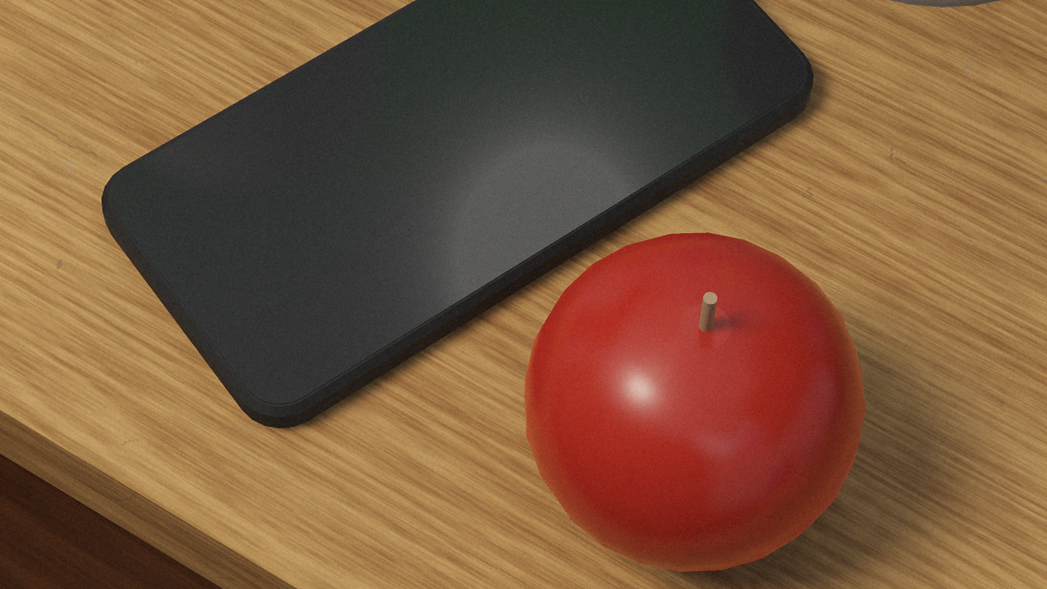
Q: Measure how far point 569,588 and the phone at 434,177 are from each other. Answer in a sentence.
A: The actual distance between point 569,588 and the phone at 434,177 is close to 9.3 cm.
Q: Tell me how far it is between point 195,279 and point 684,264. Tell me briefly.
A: Straight-line distance, point 195,279 to point 684,264: 10.9 cm.
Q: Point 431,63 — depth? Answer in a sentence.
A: Along the camera's viewing axis, point 431,63 is 53.9 cm out.
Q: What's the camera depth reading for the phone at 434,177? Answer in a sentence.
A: In this image, the depth of the phone at 434,177 is roughly 52.5 cm.
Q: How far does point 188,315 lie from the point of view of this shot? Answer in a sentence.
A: The depth of point 188,315 is 50.8 cm.
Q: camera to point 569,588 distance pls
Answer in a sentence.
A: The distance between the lens and point 569,588 is 48.9 cm.
